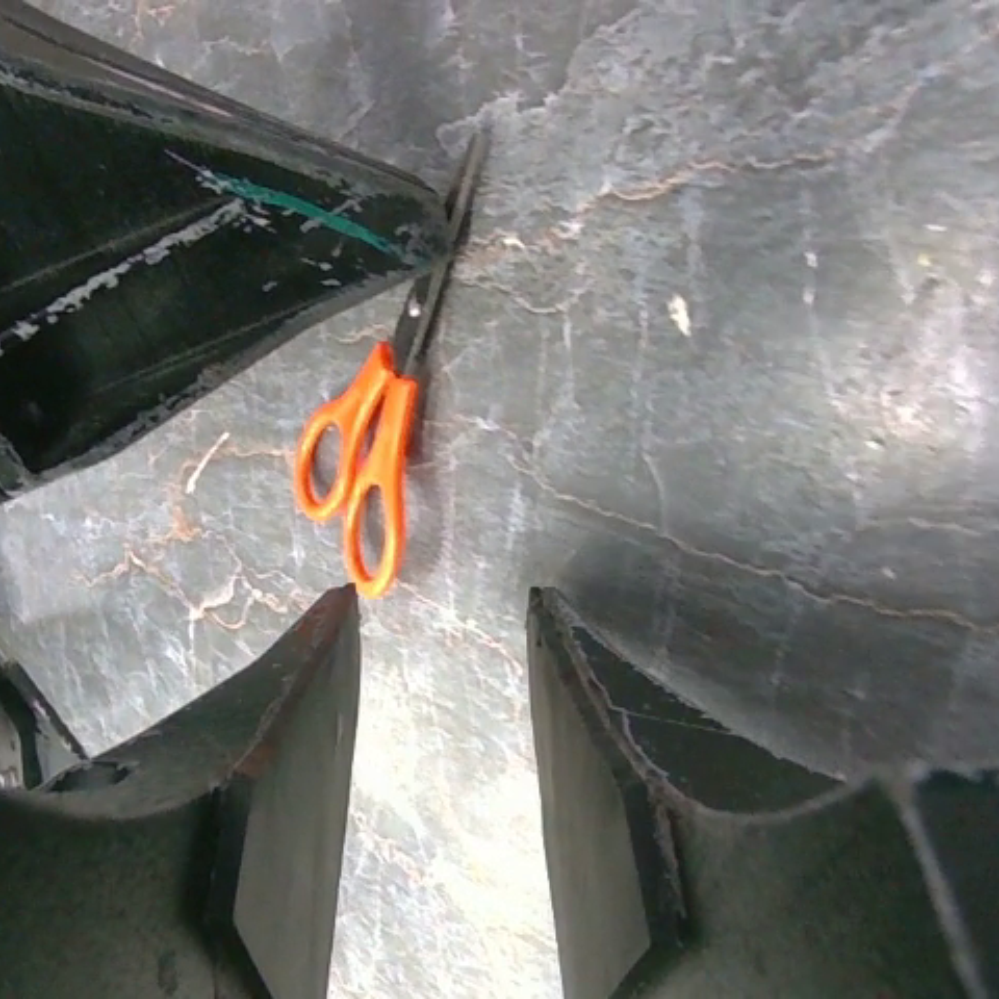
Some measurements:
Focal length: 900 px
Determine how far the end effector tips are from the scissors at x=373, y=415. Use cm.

About 4.7 centimetres from the scissors at x=373, y=415.

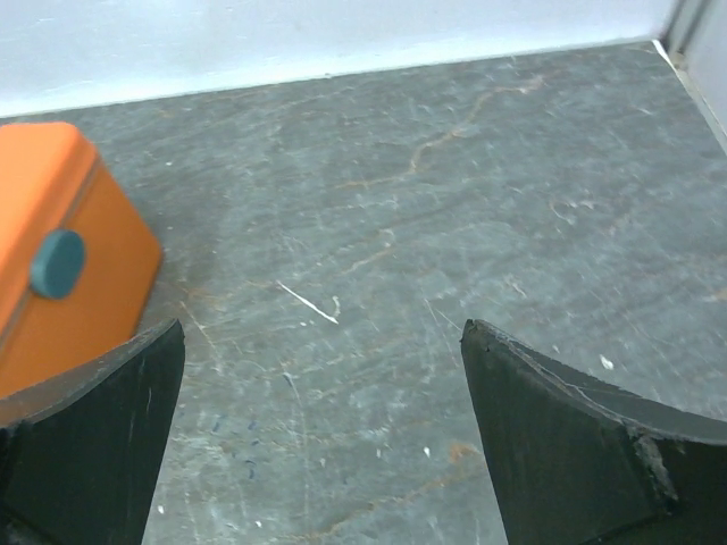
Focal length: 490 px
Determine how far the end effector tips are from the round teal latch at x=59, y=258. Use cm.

About 24.3 centimetres from the round teal latch at x=59, y=258.

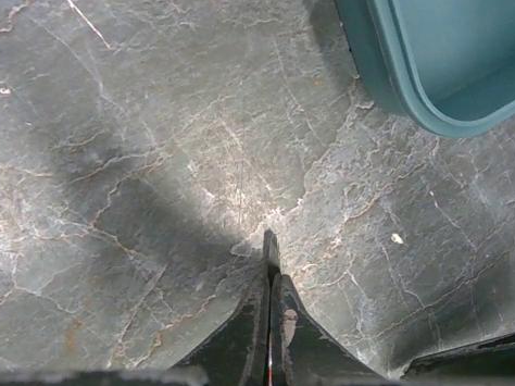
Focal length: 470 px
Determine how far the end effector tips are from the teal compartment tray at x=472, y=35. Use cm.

About 10.6 centimetres from the teal compartment tray at x=472, y=35.

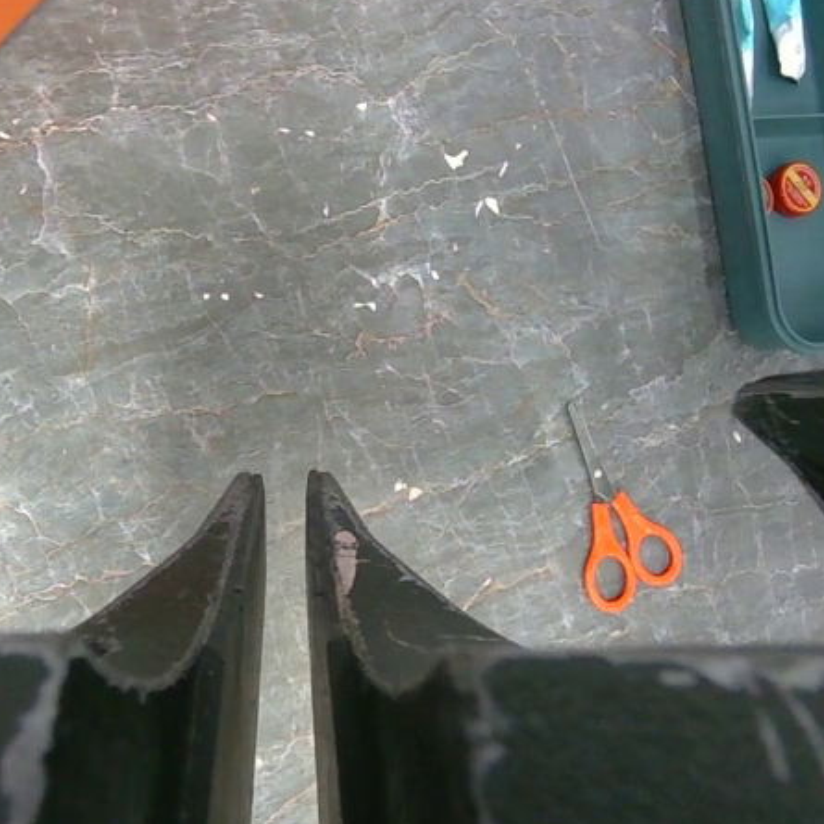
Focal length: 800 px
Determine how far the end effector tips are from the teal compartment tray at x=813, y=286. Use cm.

About 35.2 centimetres from the teal compartment tray at x=813, y=286.

